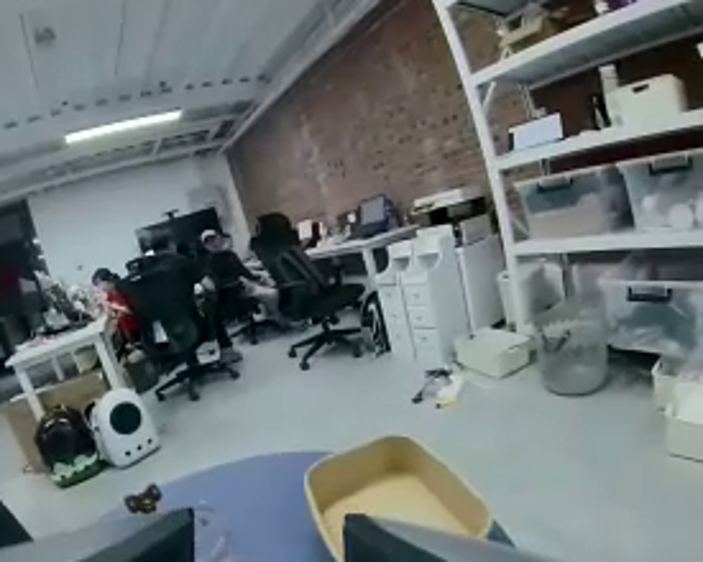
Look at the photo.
Question: Of pixel x=576, y=542 and pixel x=331, y=169, which lies nearer to the camera?
Answer: pixel x=576, y=542

Question: With pixel x=323, y=473 as zero, what's the depth of pixel x=420, y=118 (m)?
Answer: 2.55

Question: Which has the larger depth value, pixel x=295, y=37 or pixel x=233, y=443?
Answer: pixel x=295, y=37

Question: Give the depth of pixel x=423, y=302 relative to the camera. Use m.
Answer: 2.23

